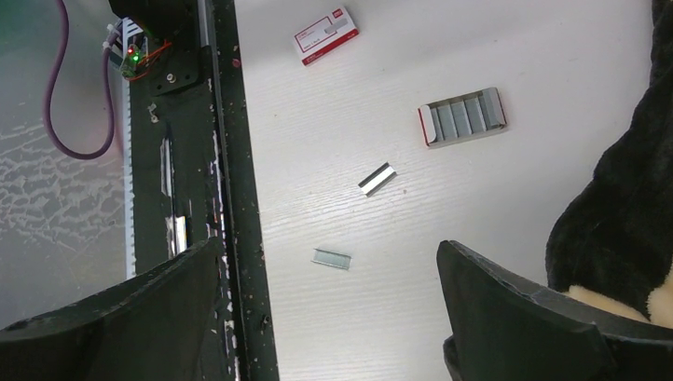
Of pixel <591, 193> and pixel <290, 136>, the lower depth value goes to pixel <591, 193>.
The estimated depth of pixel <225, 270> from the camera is 41.2 cm.
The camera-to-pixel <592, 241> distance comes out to 26.3 cm.
